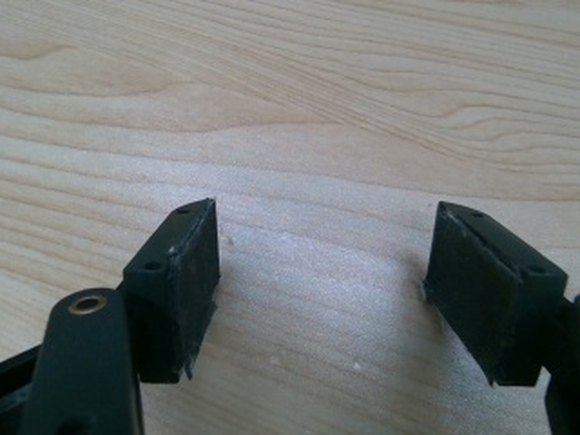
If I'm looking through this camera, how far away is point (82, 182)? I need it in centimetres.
12.3
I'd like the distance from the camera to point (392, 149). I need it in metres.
0.130
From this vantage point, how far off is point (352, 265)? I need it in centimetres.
11.0
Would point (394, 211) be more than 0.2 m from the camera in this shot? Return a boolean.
False
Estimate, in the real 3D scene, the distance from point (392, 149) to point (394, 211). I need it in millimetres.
23
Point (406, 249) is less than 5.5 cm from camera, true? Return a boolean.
False
